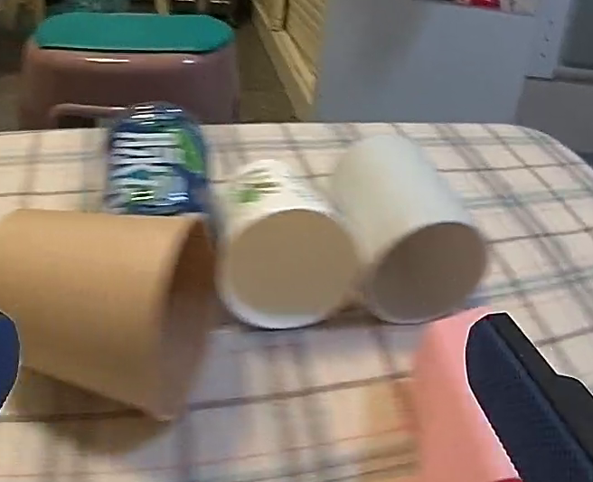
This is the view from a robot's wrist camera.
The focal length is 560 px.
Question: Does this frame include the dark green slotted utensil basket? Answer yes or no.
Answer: No

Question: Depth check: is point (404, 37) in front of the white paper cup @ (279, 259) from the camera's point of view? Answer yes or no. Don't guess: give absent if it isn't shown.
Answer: No

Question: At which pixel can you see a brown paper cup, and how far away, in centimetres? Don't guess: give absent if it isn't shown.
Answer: (103, 317), 19 cm

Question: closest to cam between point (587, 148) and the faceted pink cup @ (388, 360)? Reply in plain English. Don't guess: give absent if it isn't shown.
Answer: absent

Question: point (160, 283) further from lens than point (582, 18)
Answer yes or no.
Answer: No

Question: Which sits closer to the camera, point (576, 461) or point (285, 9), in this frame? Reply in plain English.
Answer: Point (576, 461), I think.

